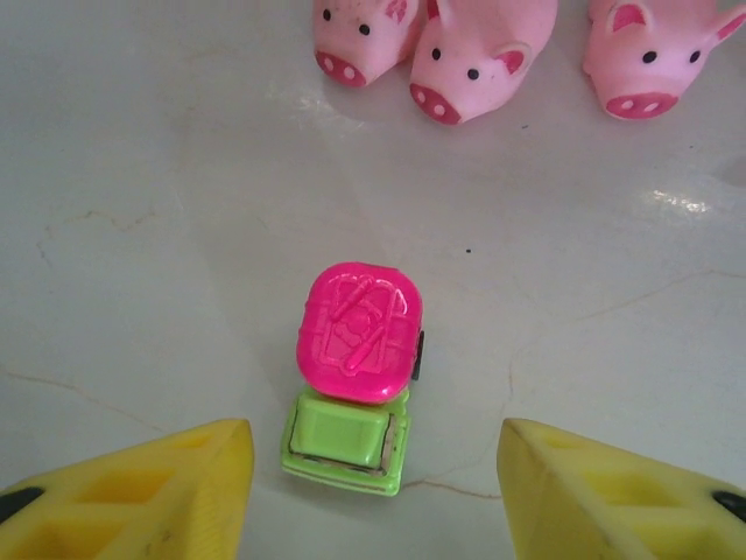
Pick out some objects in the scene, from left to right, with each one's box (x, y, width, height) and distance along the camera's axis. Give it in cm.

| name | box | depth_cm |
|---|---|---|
| green toy truck | [281, 262, 143, 234] | 9.2 |
| pink plastic container | [296, 262, 126, 143] | 9.2 |
| pink toy pig | [312, 0, 112, 88] | 12.4 |
| pink toy pig | [410, 0, 148, 125] | 11.5 |
| pink toy pig | [583, 0, 163, 120] | 11.6 |

